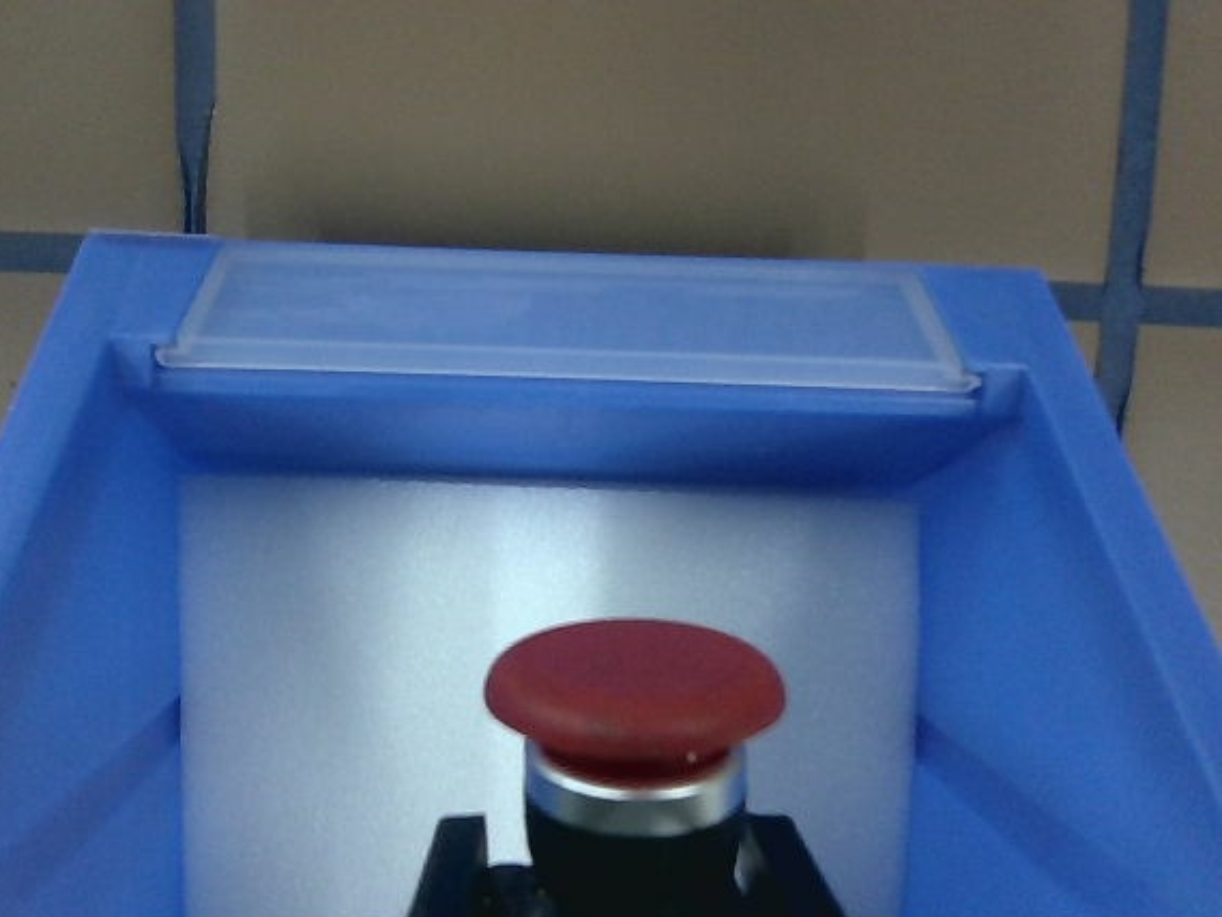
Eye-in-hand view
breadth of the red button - 4.2cm
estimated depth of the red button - 13.6cm
